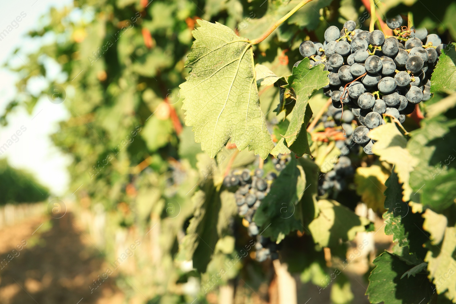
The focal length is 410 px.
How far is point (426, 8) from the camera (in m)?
0.277
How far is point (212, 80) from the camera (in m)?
0.351
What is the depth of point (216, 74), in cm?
35.0
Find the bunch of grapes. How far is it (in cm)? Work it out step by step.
Position in the image: (375, 71)
Edges: (294, 64), (433, 70)
Size in the image = sqrt((433 - 294)^2 + (70 - 64)^2) = 139 px
Real size ≈ 11.6 cm
Depth = focal length * real size / size in the image = 410 * 11.6 / 139 = 34.2 cm
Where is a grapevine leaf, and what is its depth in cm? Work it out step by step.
Position in the image: (223, 92)
Edges: (205, 21), (240, 149)
Size in the image = sqrt((240 - 205)^2 + (149 - 21)^2) = 133 px
Real size ≈ 11.4 cm
Depth = focal length * real size / size in the image = 410 * 11.4 / 133 = 35.1 cm
